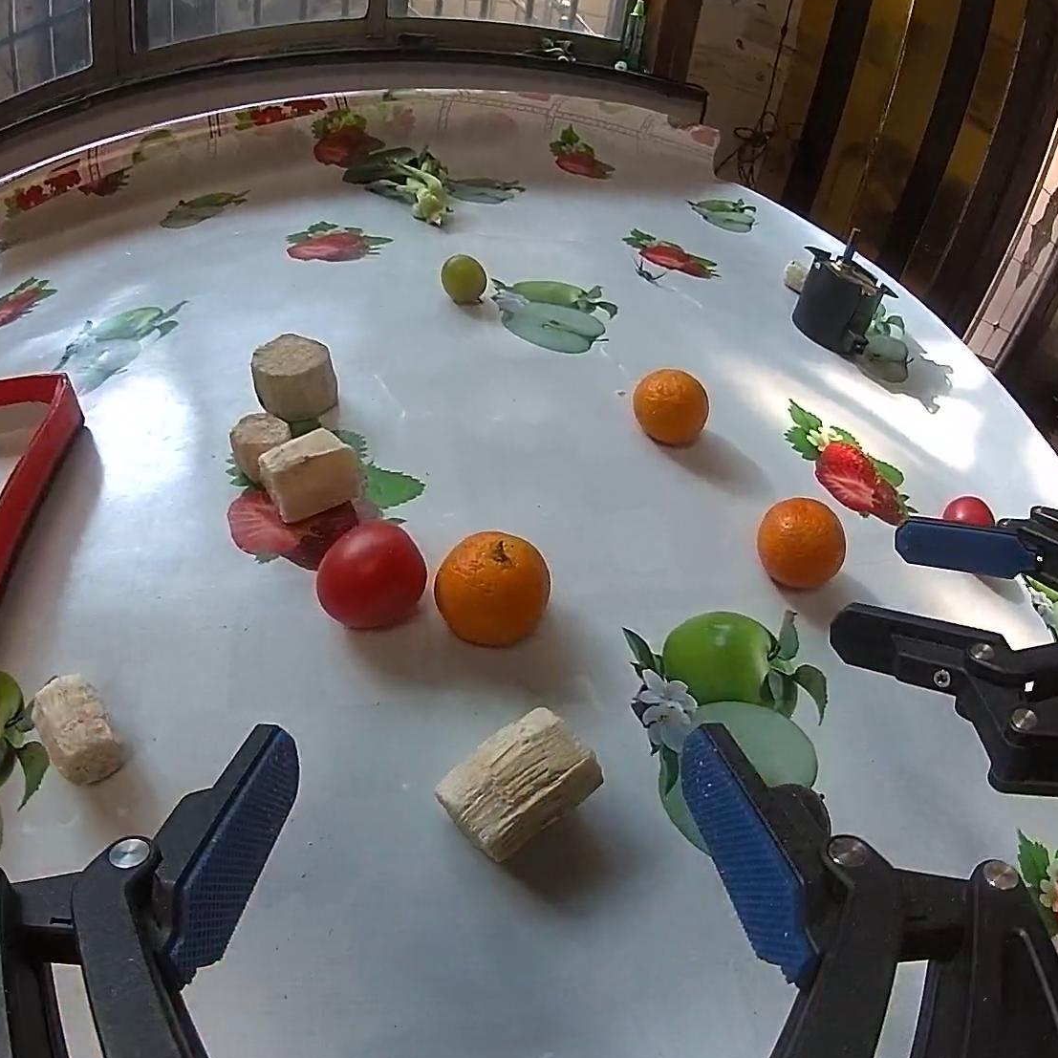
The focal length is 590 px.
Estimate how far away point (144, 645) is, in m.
0.172
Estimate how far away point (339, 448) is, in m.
0.196
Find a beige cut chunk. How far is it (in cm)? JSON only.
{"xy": [529, 772], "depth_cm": 13.7}
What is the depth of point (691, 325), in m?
0.336
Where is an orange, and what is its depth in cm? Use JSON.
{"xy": [493, 578], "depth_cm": 16.8}
